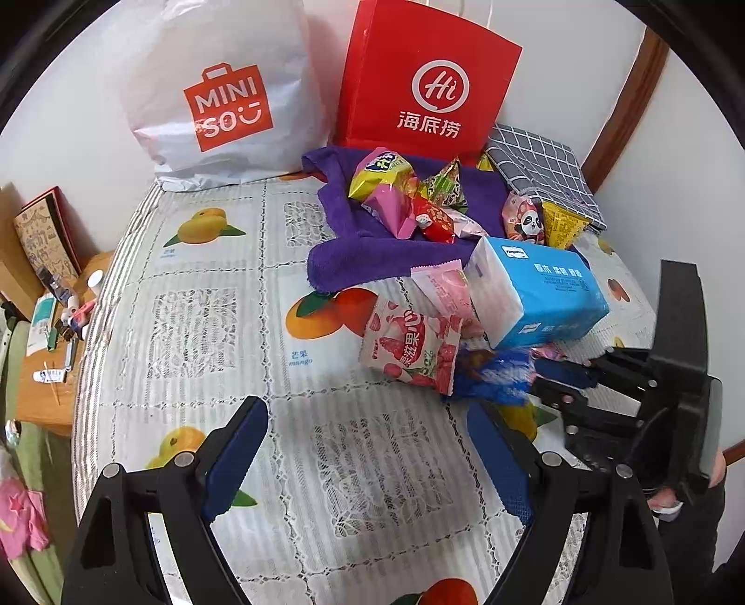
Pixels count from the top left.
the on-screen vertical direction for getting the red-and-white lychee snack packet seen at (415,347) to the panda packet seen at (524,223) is up
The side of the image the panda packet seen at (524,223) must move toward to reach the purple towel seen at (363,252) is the left.
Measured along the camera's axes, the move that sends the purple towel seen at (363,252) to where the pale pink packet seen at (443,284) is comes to 69 mm to the right, 24 mm down and 11 mm forward.
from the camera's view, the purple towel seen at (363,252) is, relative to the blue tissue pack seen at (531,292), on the left.
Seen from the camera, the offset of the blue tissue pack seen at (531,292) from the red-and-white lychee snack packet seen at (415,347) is 99 mm to the right, 42 mm up and 1 mm forward.
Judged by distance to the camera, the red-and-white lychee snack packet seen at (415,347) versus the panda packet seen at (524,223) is closer.
